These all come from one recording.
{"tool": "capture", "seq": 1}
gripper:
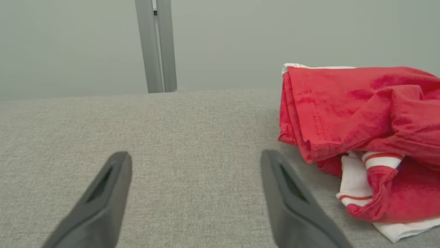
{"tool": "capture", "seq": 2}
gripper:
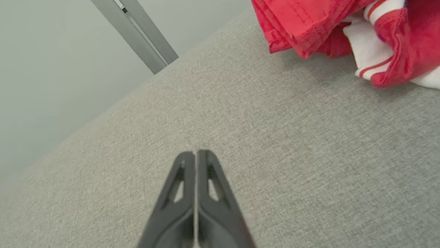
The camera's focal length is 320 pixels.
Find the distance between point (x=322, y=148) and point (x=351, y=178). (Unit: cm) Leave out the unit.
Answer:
2.8
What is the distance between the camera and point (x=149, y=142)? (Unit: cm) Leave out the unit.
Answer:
31.4
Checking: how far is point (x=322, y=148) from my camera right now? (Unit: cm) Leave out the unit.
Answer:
20.8
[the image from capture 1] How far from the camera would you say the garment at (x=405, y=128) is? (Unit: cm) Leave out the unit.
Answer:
23.8
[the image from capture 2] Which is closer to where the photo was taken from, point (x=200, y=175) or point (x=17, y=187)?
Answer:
point (x=200, y=175)
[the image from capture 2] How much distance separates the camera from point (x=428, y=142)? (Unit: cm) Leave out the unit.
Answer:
18.0
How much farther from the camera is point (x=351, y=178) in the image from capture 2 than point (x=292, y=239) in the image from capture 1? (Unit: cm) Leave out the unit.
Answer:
10.5
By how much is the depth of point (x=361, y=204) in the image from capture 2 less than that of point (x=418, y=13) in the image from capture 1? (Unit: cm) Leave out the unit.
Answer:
56.5
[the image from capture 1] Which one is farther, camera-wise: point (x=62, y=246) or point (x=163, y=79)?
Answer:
point (x=163, y=79)
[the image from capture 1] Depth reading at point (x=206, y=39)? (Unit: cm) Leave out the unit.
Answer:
74.2
